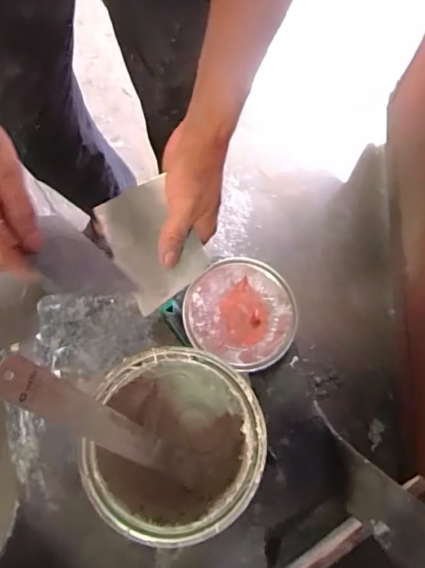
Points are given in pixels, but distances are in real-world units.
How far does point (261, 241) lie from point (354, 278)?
0.251 meters

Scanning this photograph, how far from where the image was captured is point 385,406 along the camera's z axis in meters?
0.973

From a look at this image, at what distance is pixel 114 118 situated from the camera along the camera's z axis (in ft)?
4.096

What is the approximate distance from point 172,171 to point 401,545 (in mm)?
382

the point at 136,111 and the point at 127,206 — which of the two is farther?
the point at 136,111

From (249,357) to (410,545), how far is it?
0.274m

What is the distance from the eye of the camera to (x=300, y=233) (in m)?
1.122

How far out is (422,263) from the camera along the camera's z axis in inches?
34.00

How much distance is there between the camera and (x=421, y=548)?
0.346 m

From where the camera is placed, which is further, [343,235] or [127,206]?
[343,235]

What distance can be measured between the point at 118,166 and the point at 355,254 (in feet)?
2.041

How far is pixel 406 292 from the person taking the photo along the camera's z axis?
36.05 inches

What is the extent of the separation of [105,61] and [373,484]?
4.034ft

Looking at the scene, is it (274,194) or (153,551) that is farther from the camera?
(274,194)

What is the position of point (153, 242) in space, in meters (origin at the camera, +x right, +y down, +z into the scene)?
(-0.059, -0.041, 0.428)

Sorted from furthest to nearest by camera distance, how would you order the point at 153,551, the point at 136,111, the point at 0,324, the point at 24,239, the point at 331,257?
the point at 136,111
the point at 331,257
the point at 0,324
the point at 153,551
the point at 24,239

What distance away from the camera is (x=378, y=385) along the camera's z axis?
99.8cm

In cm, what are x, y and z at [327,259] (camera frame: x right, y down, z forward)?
(29.2, -6.2, 110.5)

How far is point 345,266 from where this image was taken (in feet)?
3.617

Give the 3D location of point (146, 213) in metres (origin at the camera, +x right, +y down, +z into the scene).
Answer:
(-0.065, -0.069, 0.426)

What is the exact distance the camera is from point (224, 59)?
37.6 cm

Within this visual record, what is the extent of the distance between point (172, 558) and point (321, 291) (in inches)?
27.90

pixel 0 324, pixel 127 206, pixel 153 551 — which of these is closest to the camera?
pixel 127 206
